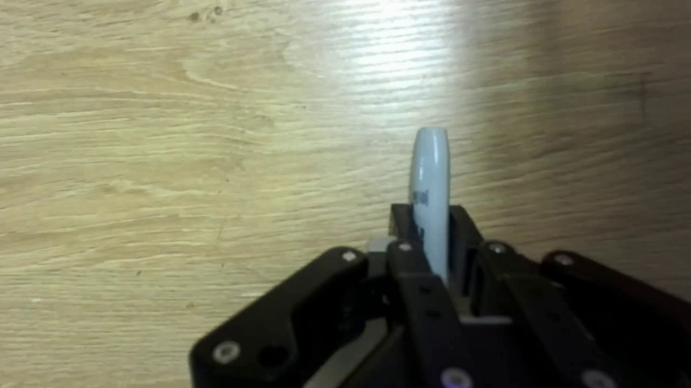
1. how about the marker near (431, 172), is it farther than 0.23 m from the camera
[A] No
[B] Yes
A
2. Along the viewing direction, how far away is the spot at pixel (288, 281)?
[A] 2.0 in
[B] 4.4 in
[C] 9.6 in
B
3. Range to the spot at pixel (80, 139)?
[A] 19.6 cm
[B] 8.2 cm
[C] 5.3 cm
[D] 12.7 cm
A
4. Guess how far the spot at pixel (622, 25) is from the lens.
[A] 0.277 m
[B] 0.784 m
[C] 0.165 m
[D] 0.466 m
C
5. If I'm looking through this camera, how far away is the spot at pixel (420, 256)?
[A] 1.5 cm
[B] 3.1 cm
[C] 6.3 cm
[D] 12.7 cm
D
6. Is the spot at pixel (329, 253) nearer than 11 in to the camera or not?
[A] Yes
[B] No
A
